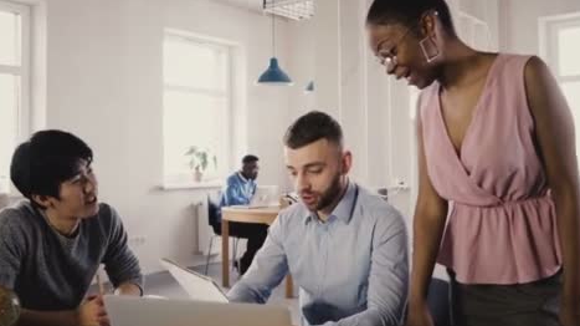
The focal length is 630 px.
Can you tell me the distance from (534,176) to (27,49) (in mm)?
4856

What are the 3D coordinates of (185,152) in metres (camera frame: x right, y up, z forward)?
(-1.12, 0.11, 6.69)

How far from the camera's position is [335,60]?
13.3ft

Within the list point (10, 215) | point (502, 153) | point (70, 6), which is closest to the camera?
point (502, 153)

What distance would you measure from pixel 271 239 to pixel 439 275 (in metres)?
0.47

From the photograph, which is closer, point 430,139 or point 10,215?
point 430,139

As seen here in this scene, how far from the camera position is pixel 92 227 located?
6.35 ft

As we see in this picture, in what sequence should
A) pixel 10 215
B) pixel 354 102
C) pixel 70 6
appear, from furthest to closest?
pixel 70 6 → pixel 354 102 → pixel 10 215

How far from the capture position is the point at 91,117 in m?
5.48

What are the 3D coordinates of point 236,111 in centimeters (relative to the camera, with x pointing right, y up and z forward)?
(-62, 59, 721)

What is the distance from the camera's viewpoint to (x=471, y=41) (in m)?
6.33

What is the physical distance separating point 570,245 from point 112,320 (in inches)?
34.5

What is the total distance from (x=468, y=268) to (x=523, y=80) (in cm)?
41

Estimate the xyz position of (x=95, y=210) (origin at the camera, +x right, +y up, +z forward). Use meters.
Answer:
(-0.57, -0.14, 1.83)

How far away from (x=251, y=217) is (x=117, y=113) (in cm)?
169

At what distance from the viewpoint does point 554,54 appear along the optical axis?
6.65 m

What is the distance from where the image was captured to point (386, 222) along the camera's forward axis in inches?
64.1

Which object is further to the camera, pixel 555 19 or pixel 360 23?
pixel 555 19

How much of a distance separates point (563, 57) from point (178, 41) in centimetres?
405

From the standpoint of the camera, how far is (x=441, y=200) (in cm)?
144

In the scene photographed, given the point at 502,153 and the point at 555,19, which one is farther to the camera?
the point at 555,19

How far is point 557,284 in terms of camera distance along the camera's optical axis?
1.31 meters

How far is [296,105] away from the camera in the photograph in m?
7.64
